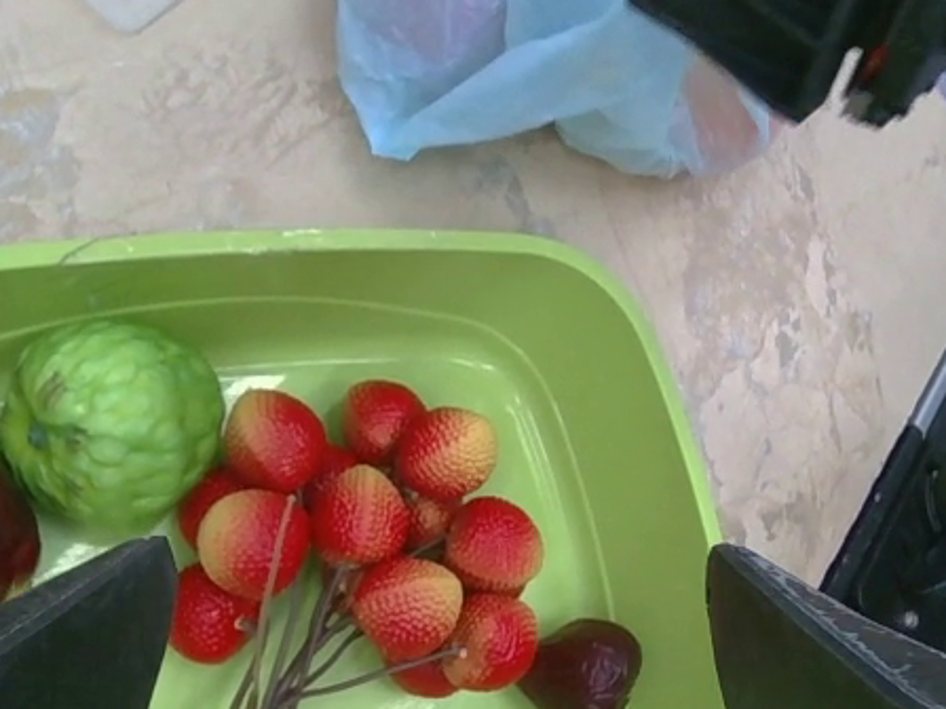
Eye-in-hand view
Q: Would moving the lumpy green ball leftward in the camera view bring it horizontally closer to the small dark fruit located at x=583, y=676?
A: no
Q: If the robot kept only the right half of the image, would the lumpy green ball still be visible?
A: no
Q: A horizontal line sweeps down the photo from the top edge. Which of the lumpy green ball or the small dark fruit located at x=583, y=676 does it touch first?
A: the lumpy green ball
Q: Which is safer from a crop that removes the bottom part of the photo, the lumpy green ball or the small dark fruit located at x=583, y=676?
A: the lumpy green ball
